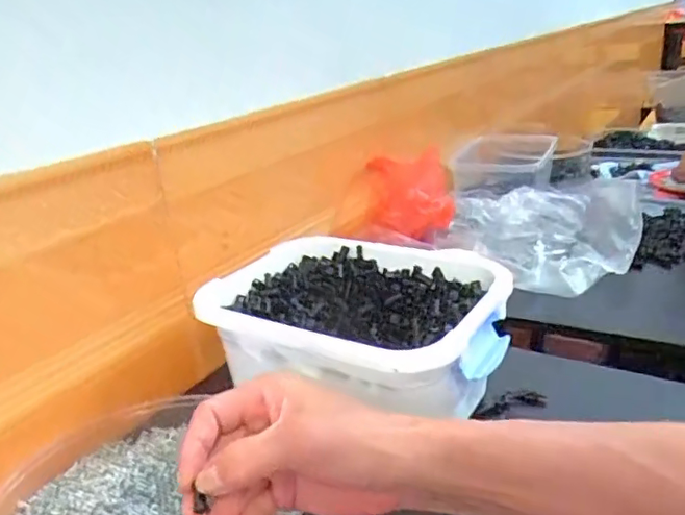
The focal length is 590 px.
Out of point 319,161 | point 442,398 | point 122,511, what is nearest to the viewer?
point 122,511

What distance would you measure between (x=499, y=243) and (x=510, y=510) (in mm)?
539

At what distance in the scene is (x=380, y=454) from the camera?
1.059 feet

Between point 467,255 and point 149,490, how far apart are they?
0.330m

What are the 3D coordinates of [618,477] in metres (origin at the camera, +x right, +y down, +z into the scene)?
(0.155, 0.124, 0.332)

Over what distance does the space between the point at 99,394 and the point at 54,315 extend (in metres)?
0.085

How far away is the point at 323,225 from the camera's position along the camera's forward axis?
0.813m

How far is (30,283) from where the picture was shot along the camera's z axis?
1.532ft

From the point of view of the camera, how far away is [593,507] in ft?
1.085

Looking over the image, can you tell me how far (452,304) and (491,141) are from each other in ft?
2.487

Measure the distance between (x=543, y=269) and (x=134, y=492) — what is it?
0.521 m

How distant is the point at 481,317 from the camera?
48.9cm

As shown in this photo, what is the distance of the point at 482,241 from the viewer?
0.829 meters

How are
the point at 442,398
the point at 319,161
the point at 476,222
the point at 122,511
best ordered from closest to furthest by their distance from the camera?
1. the point at 122,511
2. the point at 442,398
3. the point at 319,161
4. the point at 476,222

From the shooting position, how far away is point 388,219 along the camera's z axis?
2.766ft

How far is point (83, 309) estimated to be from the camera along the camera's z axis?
0.513 meters

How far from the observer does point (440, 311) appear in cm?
52.7

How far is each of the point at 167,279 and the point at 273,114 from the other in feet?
0.743

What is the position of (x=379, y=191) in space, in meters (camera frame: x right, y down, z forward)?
(0.053, -0.094, 0.840)

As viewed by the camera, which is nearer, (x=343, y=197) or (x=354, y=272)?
(x=354, y=272)

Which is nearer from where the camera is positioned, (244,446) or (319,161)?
(244,446)

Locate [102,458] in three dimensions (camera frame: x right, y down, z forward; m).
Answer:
(-0.202, 0.169, 0.497)
